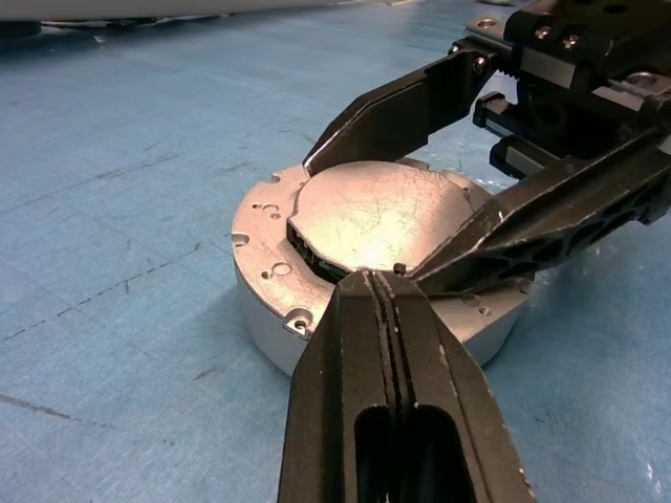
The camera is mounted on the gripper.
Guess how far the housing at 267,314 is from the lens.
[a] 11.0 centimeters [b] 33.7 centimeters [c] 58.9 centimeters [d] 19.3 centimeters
[a] 11.0 centimeters
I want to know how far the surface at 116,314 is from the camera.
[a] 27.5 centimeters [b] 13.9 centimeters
[b] 13.9 centimeters
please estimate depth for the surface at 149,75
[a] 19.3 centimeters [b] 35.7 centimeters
[b] 35.7 centimeters
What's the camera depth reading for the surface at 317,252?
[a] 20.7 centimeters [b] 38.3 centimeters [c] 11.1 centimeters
[c] 11.1 centimeters
